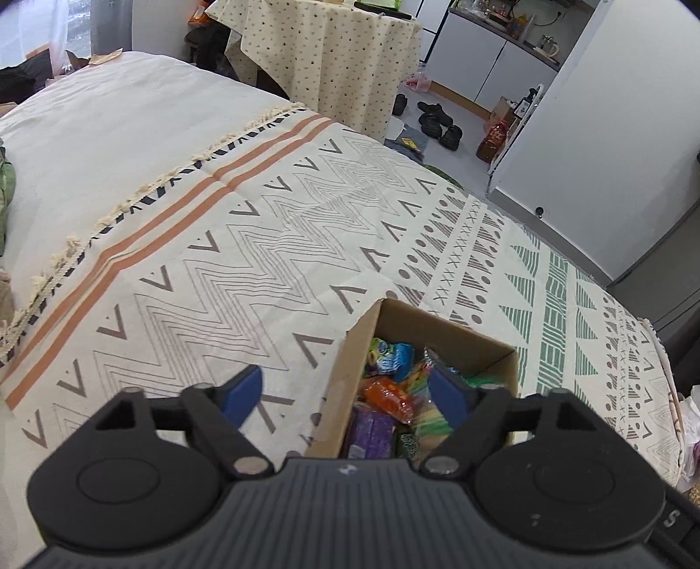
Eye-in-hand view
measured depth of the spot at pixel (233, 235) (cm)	41.0
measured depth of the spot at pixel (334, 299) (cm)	38.9
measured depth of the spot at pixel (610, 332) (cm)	51.1
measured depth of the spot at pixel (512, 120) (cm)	153.8
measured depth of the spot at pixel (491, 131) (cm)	157.4
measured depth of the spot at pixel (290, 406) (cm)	30.3
